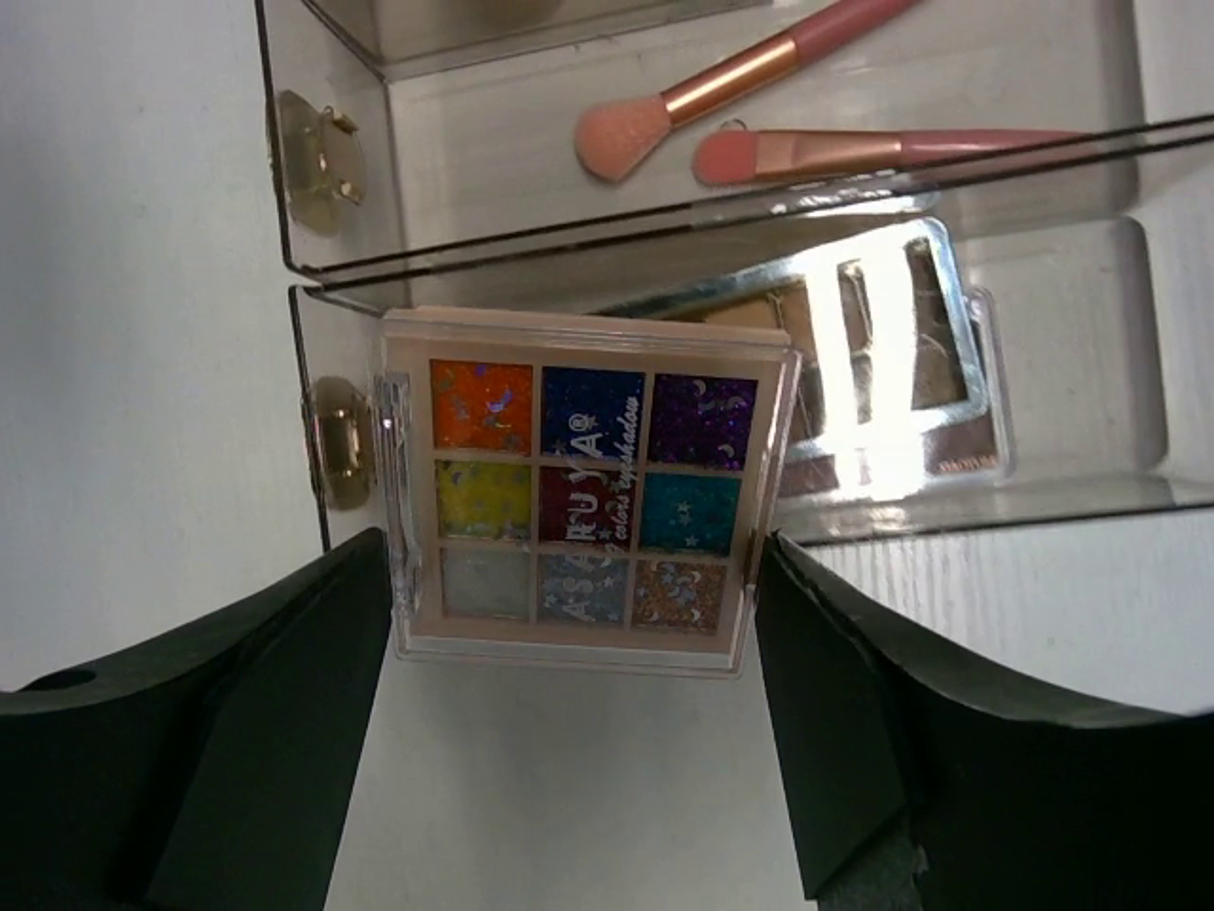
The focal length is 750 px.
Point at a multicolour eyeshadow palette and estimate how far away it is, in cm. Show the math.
Location: (592, 456)
Edges: (407, 478), (770, 503)
Size in the image = √((770 − 407)² + (503 − 478)²) = 364 px
True size ≈ 6.9 cm
Depth = focal length × true size ÷ size in the image = 750 × 6.9 ÷ 364 = 14.2 cm
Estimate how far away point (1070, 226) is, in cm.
21.0
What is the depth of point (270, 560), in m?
0.258
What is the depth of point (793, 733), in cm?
11.9
